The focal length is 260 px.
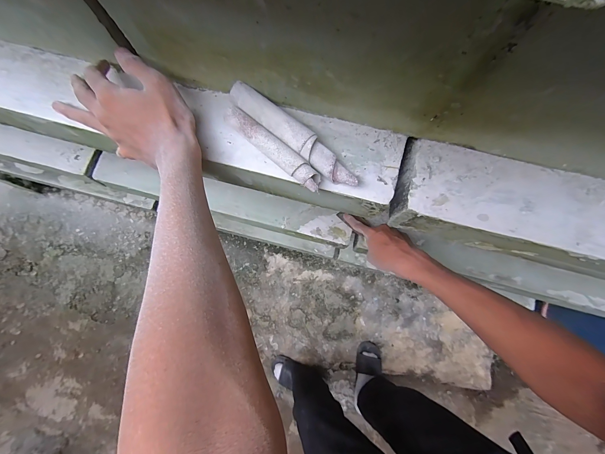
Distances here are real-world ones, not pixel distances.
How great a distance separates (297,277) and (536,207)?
111.6cm

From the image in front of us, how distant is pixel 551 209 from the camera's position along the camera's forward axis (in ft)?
0.906

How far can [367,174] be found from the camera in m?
0.291

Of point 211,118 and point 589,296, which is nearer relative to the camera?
point 211,118

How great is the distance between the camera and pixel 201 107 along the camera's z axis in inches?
12.19

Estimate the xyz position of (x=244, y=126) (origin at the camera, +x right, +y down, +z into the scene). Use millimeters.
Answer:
(-60, -105, 272)

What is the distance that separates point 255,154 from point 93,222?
4.988 feet

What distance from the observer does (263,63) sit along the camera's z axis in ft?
0.824

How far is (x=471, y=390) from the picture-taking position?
120.2cm

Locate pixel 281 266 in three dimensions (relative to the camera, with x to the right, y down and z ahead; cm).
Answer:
(-10.9, 20.0, 132.9)

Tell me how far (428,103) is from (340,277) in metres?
1.145

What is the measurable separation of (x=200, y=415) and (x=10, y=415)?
1858 mm

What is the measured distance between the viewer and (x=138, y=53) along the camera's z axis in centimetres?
28.1

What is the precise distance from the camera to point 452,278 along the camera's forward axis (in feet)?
1.192

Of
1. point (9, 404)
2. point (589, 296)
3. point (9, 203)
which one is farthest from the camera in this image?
point (9, 203)

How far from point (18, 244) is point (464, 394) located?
236.3 cm

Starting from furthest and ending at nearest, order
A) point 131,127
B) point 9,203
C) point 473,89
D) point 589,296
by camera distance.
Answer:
point 9,203
point 589,296
point 131,127
point 473,89

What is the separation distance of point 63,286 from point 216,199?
1.322 meters

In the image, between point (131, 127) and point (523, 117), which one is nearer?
point (523, 117)

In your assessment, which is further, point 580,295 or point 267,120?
point 580,295

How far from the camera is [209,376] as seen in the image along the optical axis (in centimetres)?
14.8

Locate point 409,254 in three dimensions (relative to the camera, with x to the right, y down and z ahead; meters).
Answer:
(0.164, 0.042, 0.401)

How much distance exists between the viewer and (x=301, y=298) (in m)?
1.308
